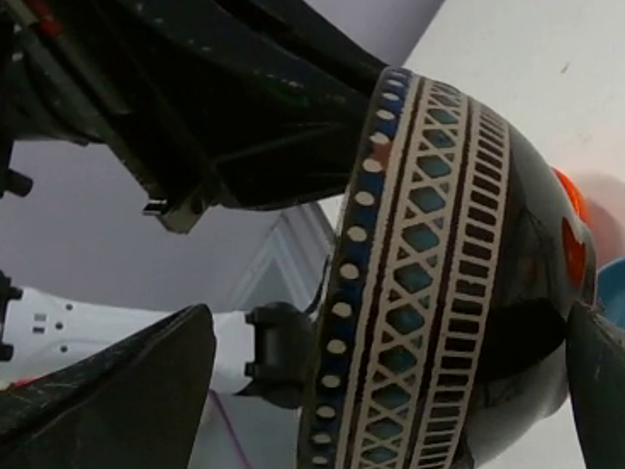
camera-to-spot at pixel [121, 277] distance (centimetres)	91
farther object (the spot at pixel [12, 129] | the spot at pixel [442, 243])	spot at pixel [12, 129]
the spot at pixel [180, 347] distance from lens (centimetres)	13
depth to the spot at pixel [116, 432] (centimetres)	11
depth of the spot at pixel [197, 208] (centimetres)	24
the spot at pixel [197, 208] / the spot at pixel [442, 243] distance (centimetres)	13
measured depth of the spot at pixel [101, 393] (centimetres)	10
